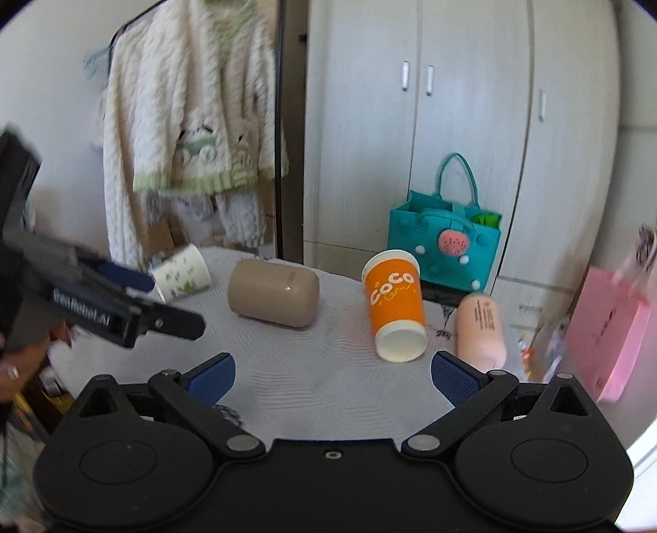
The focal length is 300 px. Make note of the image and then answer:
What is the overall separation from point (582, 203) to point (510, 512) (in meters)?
1.074

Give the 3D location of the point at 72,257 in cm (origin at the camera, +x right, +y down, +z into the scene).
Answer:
(-16.8, -1.9, 14.6)

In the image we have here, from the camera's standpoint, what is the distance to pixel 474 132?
0.739m

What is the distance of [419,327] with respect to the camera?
0.316 m

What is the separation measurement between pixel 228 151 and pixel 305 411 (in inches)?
27.42

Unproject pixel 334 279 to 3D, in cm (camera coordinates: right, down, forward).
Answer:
(0.7, -1.2, 49.6)

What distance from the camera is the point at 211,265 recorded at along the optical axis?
1.685ft

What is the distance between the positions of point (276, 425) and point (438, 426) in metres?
0.234

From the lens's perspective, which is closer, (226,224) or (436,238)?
(436,238)

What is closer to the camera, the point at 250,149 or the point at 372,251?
the point at 250,149

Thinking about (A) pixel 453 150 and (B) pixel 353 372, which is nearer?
(B) pixel 353 372

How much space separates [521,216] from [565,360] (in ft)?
1.627

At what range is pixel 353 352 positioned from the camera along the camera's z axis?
35.3 cm

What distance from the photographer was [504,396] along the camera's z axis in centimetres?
7.3

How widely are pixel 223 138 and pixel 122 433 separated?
2.651 ft

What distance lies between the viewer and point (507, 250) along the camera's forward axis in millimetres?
870

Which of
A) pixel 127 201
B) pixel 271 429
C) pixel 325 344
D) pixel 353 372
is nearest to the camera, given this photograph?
pixel 271 429

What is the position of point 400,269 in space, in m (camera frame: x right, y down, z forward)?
(0.088, -0.020, 0.377)

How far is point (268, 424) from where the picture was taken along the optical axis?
0.262 m

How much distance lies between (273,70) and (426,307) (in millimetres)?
838

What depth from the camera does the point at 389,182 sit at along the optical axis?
0.894m

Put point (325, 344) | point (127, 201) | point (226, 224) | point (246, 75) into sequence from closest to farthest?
point (325, 344) < point (246, 75) < point (127, 201) < point (226, 224)

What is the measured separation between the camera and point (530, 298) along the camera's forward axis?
91.7 centimetres
